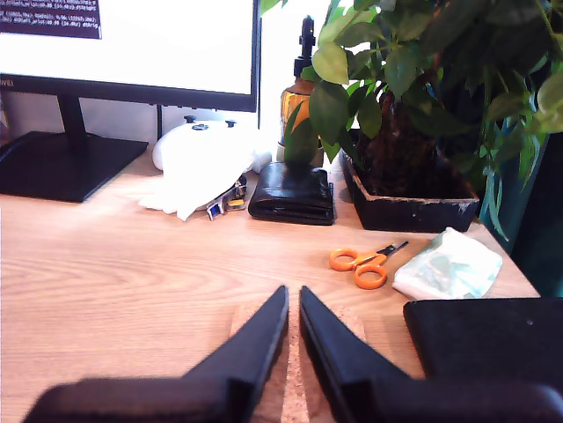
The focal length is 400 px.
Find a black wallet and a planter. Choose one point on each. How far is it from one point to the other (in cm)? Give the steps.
Black wallet: pixel (292, 194), depth ≈ 44.9 cm
Planter: pixel (382, 213), depth ≈ 42.7 cm
Offset across the image ≈ 9.8 cm
Depth offset = 44.9 - 42.7 = 2.2 cm
Total distance = √(offset across the image² + depth offset²) = √(9.8² + 2.2²) = 10.0 cm
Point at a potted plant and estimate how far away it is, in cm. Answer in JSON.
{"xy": [396, 62], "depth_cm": 34.2}
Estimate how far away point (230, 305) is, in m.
0.326
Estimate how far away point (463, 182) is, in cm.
46.4
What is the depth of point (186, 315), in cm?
31.4
